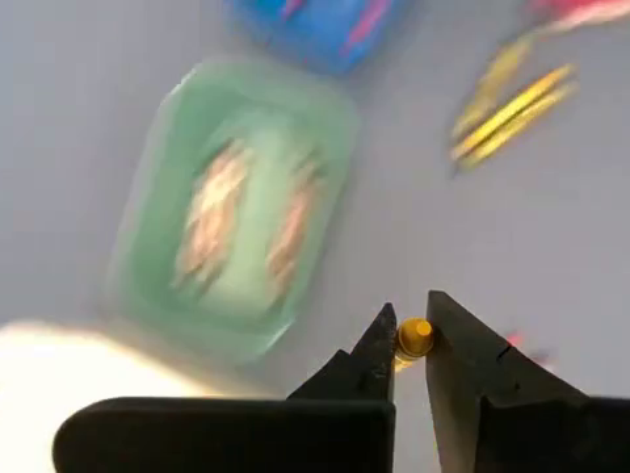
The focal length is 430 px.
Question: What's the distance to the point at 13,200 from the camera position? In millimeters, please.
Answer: It's roughly 313 mm from the lens.

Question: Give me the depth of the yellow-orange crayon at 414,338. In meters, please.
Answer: That's 0.09 m.

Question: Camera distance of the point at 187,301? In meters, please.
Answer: About 0.30 m from the camera.

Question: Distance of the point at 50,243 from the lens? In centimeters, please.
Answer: Depth: 31 cm.

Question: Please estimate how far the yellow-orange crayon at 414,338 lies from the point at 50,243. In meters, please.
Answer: I'd say 0.30 m.

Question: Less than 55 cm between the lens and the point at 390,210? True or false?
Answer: true

